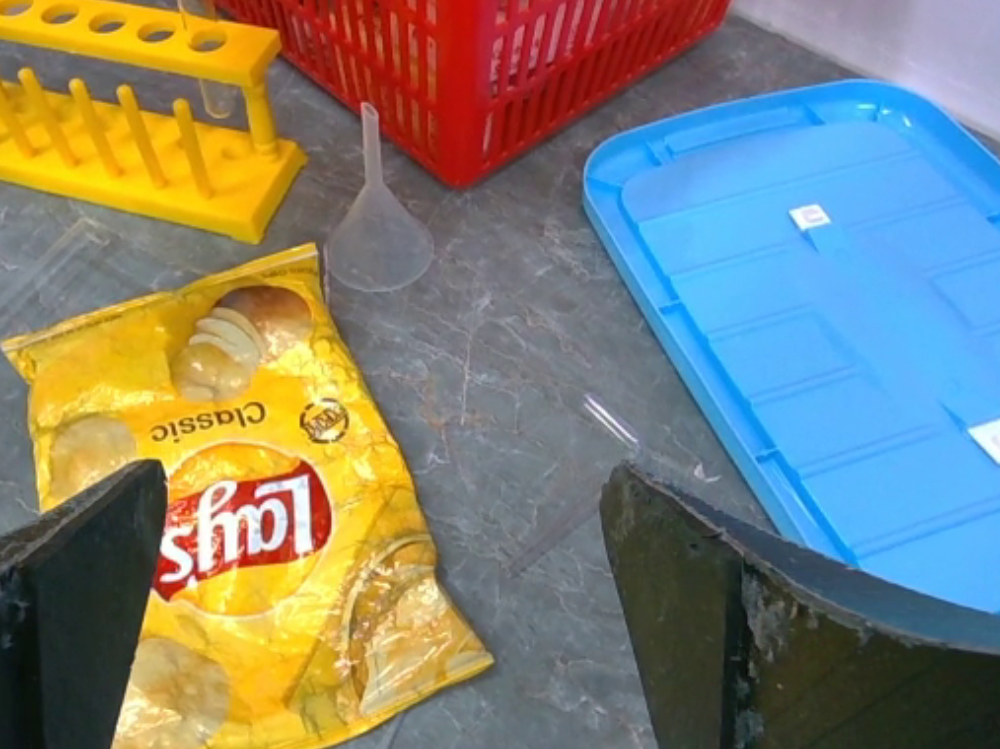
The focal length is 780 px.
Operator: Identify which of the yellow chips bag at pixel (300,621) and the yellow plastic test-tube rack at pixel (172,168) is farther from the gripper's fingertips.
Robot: The yellow plastic test-tube rack
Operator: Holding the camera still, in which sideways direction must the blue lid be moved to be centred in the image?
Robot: Left
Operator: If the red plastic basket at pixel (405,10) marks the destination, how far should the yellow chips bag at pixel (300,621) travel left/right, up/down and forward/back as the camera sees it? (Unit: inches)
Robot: 1.8 inches right, 11.4 inches up, 2.0 inches forward
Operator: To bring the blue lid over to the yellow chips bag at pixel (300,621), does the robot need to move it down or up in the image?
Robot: Down
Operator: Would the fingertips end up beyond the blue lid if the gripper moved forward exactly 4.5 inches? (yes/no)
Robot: No
